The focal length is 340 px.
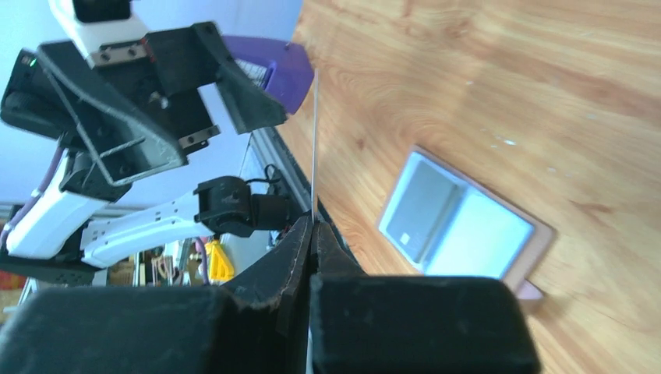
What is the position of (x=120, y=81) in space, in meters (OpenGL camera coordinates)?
(-0.161, 0.081, -0.259)

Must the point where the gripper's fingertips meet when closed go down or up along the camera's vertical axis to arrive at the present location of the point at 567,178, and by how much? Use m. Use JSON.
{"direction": "up", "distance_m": 0.023}

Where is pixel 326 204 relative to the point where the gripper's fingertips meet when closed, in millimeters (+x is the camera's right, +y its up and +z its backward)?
(5, -10, -339)

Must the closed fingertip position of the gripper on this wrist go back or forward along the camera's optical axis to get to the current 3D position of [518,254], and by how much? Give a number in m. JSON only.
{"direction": "forward", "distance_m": 0.091}

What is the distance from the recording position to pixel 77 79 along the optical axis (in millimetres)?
213

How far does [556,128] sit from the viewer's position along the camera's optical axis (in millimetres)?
230

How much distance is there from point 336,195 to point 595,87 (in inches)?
12.26

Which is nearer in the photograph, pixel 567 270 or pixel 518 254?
pixel 567 270

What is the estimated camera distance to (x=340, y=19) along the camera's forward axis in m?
0.498

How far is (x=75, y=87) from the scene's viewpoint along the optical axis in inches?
8.28

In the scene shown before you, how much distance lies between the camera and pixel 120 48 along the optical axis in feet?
0.836

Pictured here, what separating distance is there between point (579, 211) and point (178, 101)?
1.018ft

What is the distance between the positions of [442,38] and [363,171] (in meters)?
0.171

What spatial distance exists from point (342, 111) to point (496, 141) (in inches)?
9.63

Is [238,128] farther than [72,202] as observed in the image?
No

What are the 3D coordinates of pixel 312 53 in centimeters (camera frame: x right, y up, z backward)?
(-2.4, 22.5, -56.9)

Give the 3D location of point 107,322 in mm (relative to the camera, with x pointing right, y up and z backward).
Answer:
(-21, -13, -32)

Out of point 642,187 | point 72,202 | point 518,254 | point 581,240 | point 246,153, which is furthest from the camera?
point 246,153

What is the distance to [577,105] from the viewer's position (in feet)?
0.723

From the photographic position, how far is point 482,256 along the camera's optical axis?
262 mm

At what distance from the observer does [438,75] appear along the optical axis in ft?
1.073

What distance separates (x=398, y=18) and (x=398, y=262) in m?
0.277

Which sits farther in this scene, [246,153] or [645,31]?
[246,153]

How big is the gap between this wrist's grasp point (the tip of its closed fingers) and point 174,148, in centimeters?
10.5

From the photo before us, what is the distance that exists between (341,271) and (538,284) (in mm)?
209

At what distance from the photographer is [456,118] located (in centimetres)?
30.4

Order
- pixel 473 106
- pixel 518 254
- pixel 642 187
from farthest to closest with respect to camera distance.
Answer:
1. pixel 473 106
2. pixel 518 254
3. pixel 642 187
